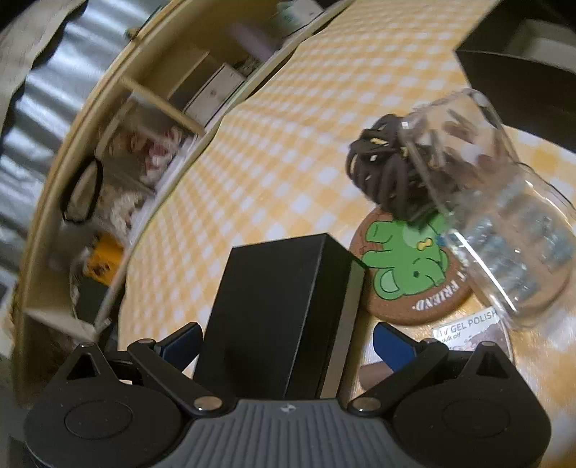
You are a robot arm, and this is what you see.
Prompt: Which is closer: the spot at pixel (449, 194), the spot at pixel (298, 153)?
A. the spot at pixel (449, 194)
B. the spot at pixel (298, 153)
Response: A.

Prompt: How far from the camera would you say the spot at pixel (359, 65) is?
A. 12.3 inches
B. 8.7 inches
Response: A.

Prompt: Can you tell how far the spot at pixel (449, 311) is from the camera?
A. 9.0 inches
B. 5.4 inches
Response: B.

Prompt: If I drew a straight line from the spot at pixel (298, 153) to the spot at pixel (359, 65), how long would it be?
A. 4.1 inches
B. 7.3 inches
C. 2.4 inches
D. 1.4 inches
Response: B.

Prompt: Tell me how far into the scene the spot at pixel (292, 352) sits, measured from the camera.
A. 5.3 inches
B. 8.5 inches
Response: A.

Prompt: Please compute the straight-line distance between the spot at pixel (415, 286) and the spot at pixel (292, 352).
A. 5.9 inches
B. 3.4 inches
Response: B.

